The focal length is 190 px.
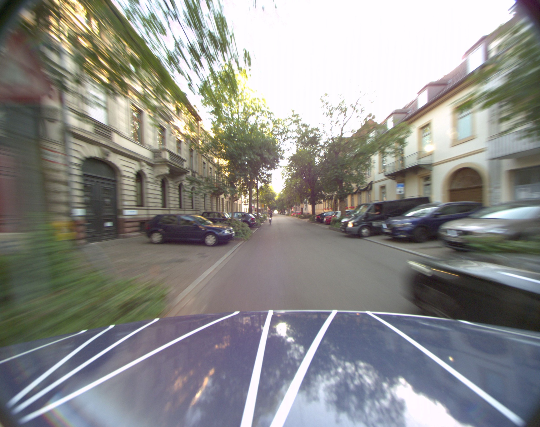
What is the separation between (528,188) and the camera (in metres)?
8.78

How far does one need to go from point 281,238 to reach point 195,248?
5.46 meters

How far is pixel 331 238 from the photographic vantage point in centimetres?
1197

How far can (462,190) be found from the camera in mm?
11783

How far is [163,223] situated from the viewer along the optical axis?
8.88 metres

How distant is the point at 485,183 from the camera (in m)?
10.3

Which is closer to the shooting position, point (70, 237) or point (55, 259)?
point (55, 259)

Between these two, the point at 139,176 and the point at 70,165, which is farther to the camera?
the point at 139,176

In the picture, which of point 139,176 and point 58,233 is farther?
point 139,176

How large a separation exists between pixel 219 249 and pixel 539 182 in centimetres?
1637

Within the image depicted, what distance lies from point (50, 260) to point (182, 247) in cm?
695

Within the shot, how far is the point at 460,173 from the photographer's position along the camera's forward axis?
39.4ft

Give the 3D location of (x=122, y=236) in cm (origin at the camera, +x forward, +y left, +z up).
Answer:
(1031, 806, -112)

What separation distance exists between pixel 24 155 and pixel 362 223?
11.4m

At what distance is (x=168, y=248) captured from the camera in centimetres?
867

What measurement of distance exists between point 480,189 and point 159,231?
17.2 m

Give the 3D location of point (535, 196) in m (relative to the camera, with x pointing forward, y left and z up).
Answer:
(8.55, -11.90, 0.84)

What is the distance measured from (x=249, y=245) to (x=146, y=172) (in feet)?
28.0

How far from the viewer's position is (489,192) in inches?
395

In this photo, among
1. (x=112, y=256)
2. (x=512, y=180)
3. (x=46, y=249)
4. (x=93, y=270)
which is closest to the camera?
(x=46, y=249)

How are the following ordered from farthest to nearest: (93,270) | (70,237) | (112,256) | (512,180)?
(512,180) > (70,237) > (112,256) > (93,270)

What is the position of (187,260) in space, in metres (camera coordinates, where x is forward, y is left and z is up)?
(6.80, 2.98, -1.60)

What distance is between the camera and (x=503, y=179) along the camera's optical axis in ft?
31.1
